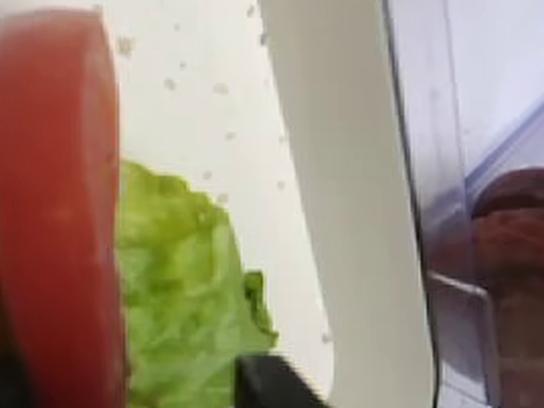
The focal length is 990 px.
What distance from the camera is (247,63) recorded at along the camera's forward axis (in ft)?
0.669

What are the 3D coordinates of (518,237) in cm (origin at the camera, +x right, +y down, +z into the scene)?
(5.7, 0.8, 24.6)

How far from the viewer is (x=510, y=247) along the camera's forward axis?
0.804ft

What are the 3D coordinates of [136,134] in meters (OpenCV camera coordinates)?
(-0.025, -0.013, 0.185)

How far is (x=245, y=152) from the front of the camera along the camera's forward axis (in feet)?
0.692

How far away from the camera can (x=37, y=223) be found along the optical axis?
108 millimetres

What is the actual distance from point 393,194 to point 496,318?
0.050 metres

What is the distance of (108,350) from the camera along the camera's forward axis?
4.46 inches

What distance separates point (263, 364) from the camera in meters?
0.114

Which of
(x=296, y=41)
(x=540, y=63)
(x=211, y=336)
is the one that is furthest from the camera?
(x=540, y=63)

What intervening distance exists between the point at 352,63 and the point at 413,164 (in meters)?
0.028

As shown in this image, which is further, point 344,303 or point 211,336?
point 344,303

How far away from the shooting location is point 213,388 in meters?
0.185

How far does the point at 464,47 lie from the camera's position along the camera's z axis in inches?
10.69

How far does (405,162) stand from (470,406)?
0.286 feet

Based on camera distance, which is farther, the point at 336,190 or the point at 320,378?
the point at 320,378

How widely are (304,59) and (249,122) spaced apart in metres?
0.017

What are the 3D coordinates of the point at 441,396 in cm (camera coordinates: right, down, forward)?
(4.5, 5.2, 27.6)

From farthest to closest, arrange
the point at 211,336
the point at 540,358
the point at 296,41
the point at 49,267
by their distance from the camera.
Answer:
the point at 540,358 → the point at 296,41 → the point at 211,336 → the point at 49,267

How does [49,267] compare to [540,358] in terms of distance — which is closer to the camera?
[49,267]

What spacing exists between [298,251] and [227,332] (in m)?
0.057

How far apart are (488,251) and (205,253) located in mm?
97

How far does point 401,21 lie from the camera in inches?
7.83
